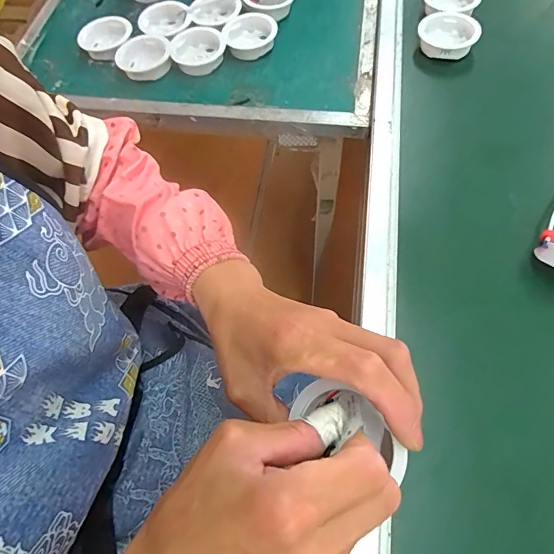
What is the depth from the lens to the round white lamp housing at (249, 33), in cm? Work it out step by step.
Edges: (221, 31), (278, 31)
Physical size across the line of sight ≈ 7.4 cm
Size in pixels = 278 - 221 = 57 px
Focal length ≈ 430 px
Depth = focal length * physical size / size in pixels = 430 * 7.4 / 57 = 55.8 cm
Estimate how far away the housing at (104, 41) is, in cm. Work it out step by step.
Edges: (77, 36), (130, 36)
Physical size across the line of sight ≈ 7.3 cm
Size in pixels = 130 - 77 = 53 px
Depth = focal length * physical size / size in pixels = 430 * 7.3 / 53 = 59.2 cm
